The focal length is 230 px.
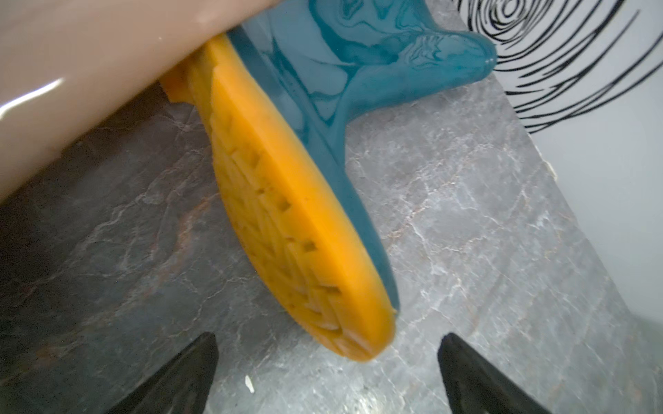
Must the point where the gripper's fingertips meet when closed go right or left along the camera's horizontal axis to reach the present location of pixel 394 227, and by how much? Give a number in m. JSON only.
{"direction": "right", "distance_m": 0.050}

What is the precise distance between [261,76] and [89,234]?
12.3 cm

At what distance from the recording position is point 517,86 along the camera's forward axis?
0.305 metres

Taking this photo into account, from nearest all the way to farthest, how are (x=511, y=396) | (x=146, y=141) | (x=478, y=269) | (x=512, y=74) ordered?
(x=511, y=396)
(x=146, y=141)
(x=478, y=269)
(x=512, y=74)

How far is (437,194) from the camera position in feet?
0.654

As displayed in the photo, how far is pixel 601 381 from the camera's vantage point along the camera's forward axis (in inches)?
7.97

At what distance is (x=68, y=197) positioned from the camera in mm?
124

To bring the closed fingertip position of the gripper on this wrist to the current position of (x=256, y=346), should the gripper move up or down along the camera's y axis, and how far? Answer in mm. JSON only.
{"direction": "down", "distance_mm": 24}

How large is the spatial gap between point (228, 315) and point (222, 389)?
0.114 feet

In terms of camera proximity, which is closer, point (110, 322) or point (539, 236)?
point (110, 322)

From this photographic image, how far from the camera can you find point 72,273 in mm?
118

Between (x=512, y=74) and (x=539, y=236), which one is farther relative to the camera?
(x=512, y=74)

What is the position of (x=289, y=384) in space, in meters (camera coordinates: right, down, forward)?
(-0.023, 0.095, 0.134)

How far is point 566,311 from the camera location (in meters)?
0.210

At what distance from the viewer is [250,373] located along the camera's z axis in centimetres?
13.0

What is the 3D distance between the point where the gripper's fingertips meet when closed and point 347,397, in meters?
0.074

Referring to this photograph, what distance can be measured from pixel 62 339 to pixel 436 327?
21.6cm

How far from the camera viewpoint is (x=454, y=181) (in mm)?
209

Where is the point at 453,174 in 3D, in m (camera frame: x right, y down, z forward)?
(0.113, -0.029, 0.211)

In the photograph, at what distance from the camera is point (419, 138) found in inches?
8.23

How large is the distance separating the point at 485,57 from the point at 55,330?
350mm

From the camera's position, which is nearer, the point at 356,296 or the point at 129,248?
the point at 356,296

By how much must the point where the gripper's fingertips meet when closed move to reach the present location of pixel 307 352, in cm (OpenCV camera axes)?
(-1.3, 3.1, 4.5)

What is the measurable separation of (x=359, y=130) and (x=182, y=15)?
0.134 m

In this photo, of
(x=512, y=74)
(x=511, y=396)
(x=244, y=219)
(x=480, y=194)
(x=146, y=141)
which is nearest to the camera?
(x=511, y=396)

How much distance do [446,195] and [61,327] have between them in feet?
0.844

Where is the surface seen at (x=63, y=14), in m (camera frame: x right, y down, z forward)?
(-0.087, -0.060, 0.075)
